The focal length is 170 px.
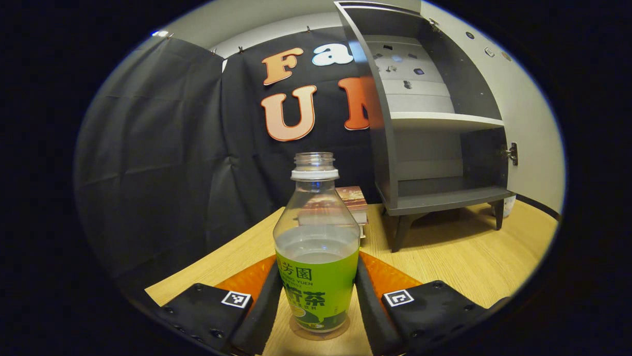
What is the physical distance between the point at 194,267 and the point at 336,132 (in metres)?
0.786

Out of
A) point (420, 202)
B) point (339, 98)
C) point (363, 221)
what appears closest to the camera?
point (420, 202)

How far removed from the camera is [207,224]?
0.674m

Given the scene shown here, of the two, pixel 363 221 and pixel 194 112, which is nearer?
pixel 363 221

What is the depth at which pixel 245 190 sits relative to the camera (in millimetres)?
885

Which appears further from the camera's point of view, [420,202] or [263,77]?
[263,77]

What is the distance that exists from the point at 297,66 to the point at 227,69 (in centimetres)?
53.9

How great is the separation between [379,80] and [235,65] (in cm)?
109.7

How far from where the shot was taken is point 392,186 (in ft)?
0.884

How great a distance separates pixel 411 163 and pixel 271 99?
760mm

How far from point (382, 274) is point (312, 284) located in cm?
5.0

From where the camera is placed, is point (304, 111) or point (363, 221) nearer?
point (363, 221)

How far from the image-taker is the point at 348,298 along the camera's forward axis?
104mm

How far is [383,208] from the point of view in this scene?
22.82 inches

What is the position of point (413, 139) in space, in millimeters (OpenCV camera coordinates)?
(335, -152, 478)

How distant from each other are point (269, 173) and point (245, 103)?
1.639ft

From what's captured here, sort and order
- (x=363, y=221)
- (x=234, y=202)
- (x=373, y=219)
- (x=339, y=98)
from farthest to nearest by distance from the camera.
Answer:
(x=234, y=202), (x=339, y=98), (x=373, y=219), (x=363, y=221)

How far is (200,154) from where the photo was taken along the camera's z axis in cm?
68.5

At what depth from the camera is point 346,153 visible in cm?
72.1

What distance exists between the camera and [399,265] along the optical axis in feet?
0.891

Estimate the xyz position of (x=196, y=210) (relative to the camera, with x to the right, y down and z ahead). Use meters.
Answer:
(-0.580, 0.180, 0.630)

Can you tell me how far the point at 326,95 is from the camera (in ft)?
2.271

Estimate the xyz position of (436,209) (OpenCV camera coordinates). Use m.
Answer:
(0.247, 0.074, 0.266)
